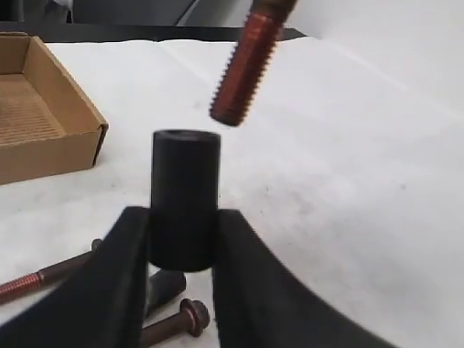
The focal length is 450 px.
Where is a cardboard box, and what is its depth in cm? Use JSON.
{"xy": [62, 98], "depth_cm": 38.2}
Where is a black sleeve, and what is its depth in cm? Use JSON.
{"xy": [187, 189], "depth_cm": 11.2}
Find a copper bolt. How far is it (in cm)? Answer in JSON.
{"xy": [255, 43], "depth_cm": 9.9}
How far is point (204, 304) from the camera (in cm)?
27.1
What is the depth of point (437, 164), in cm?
53.0
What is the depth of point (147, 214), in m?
0.113
